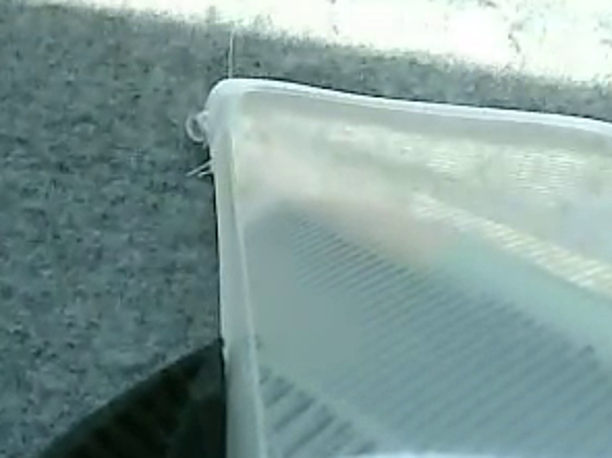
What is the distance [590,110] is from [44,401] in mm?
179

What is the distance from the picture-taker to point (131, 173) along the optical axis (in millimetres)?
274

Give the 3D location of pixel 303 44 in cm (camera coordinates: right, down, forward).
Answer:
(-0.1, -5.6, 28.2)

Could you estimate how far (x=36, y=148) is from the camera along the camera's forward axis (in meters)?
0.274

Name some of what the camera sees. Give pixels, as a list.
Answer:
- pouch (509, 334)

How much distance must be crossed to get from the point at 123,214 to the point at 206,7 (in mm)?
68

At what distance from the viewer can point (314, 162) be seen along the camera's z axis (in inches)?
9.70

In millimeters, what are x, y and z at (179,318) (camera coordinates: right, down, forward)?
(-36, 26, 266)

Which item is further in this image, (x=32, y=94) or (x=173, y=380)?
(x=32, y=94)

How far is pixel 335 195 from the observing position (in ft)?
0.784

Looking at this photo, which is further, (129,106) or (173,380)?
(129,106)

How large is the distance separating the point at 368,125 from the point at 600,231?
68 millimetres

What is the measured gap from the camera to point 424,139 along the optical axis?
26.2cm

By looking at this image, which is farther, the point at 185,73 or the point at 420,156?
the point at 185,73

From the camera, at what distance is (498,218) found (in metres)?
0.244

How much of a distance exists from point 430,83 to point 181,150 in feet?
0.251

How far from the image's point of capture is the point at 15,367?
0.263 metres

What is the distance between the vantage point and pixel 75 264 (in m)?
0.269
